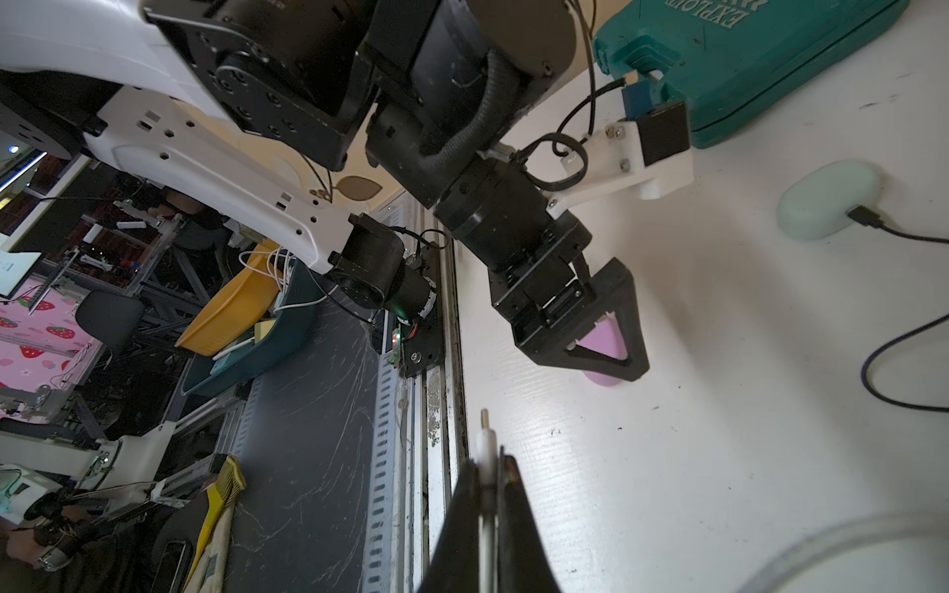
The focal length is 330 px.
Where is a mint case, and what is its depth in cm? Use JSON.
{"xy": [826, 200], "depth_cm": 24.1}
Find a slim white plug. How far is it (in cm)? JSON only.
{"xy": [485, 442], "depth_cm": 9.3}
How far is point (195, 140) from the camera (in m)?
0.28
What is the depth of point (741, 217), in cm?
28.6
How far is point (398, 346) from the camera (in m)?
0.45
